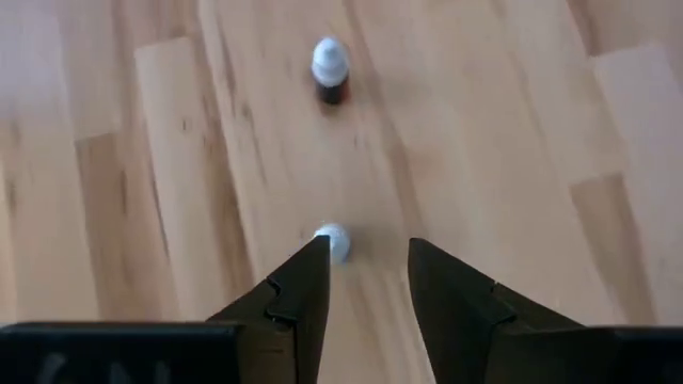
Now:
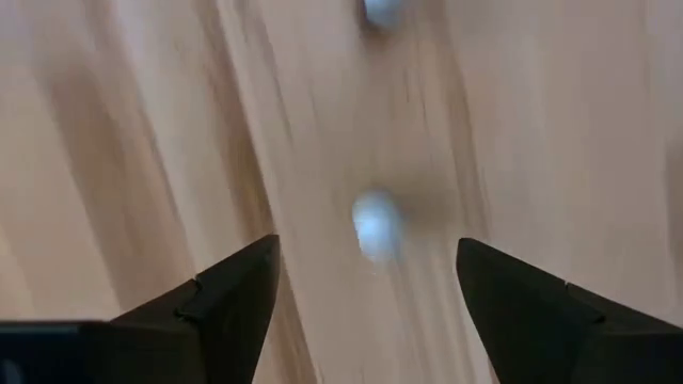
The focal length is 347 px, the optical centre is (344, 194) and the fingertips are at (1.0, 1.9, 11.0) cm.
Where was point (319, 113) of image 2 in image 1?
[289, 167]
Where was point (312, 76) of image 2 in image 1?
[283, 139]
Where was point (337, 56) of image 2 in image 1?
[304, 128]
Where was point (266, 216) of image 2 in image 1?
[243, 250]
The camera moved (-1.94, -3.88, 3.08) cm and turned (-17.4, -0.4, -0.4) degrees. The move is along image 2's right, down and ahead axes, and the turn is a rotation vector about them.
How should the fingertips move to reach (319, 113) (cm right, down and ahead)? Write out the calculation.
Match in image 1: (289, 167)
Lens distortion: small
Corrected for the turn = (289, 167) rotated by (17.4, 0.4, 0.4) degrees = (288, 55)
Parallax in y = 55 − 113 = -58 px
Pixels from centre = 55 − 194 = -139 px
Depth = (focal length × move down − pixels from centre × move ahead) / parallax = (347 × (-3.88) − (-139) × 3.08) / (-58) = (-1346.36 − (-428.12)) / (-58) = -918.24 / (-58) = 15.8 cm
Right of the camera = (x − centre x) × depth / focal length = (319 − 344) × 15.8 / 347 = -1.1 cm
Down from the camera = (y − centre y) × depth / focal length = (113 − 194) × 15.8 / 347 = -3.7 cm
From the fingertips = (right, down, depth) − fingertips = (-1.1, -3.7, 15.8) − (1.0, 1.9, 11.0) = (-2.1, -5.6, 4.8) cm
Between the fingers? no
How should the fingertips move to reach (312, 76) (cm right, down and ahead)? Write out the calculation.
Match in image 1: (283, 139)
Lens distortion: small
Corrected for the turn = (283, 139) rotated by (17.4, 0.4, 0.4) degrees = (280, 21)
Parallax in y = 21 − 76 = -55 px
Pixels from centre = 21 − 194 = -173 px
Depth = (focal length × move down − pixels from centre × move ahead) / parallax = (347 × (-3.88) − (-173) × 3.08) / (-55) = (-1346.36 − (-532.84)) / (-55) = -813.52 / (-55) = 14.8 cm
Right of the camera = (x − centre x) × depth / focal length = (312 − 344) × 14.8 / 347 = -1.4 cm
Down from the camera = (y − centre y) × depth / focal length = (76 − 194) × 14.8 / 347 = -5.0 cm
From the fingertips = (right, down, depth) − fingertips = (-1.4, -5.0, 14.8) − (1.0, 1.9, 11.0) = (-2.4, -6.9, 3.8) cm
Between the fingers? no
